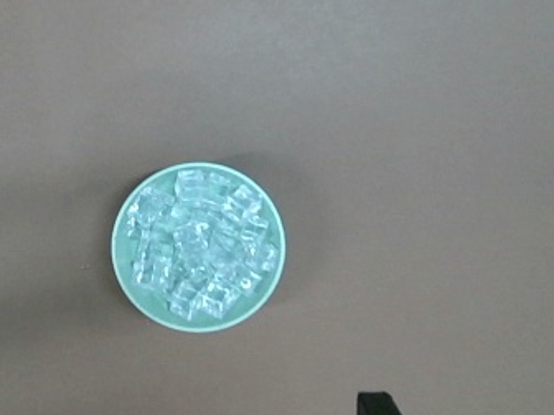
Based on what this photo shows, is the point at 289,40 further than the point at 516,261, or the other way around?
the point at 516,261

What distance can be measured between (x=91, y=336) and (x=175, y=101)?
0.217m

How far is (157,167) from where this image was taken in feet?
1.737

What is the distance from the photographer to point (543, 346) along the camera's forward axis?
23.55 inches

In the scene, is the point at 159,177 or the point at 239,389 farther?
the point at 239,389

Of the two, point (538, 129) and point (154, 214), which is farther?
point (538, 129)

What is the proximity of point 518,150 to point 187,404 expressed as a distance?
1.187 feet

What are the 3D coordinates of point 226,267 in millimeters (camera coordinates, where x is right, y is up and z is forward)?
(-41, -48, 512)

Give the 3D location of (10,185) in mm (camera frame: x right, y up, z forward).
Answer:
(-224, 18, 517)

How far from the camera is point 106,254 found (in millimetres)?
537

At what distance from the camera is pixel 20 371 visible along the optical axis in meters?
0.546

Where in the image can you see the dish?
[129,270]

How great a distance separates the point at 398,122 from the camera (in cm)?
54.7

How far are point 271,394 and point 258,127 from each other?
0.237 metres

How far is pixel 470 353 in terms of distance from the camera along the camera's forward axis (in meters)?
0.591

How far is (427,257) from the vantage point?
0.571 metres

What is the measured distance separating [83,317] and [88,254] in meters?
0.056

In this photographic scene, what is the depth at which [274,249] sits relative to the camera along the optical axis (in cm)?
50.7
